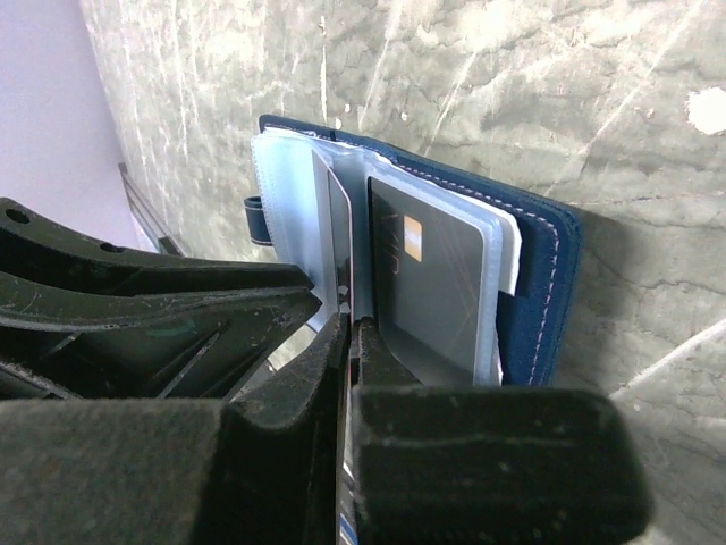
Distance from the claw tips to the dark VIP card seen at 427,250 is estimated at 4.3 centimeters.
